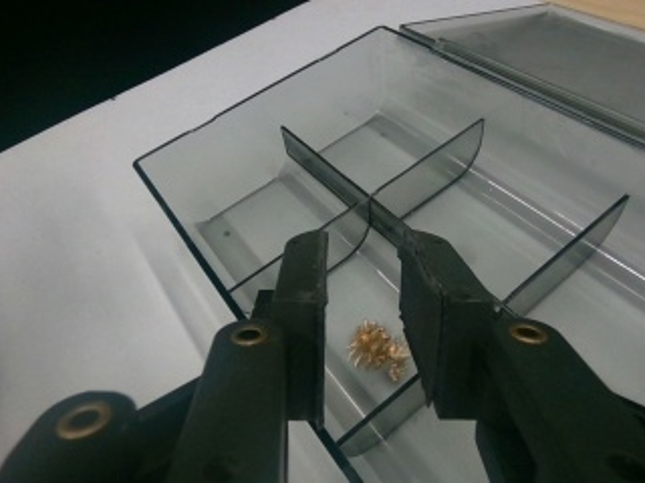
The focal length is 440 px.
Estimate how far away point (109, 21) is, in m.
0.301
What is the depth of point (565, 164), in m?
0.155
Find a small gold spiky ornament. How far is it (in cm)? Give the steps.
Position in the image: (379, 353)
Edge pixels: (351, 338), (406, 361)
Size in the image = √((406 − 351)² + (361 − 338)²) = 60 px
True size ≈ 2.0 cm
Depth = focal length × true size / size in the image = 440 × 2.0 / 60 = 14.7 cm
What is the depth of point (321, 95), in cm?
19.4
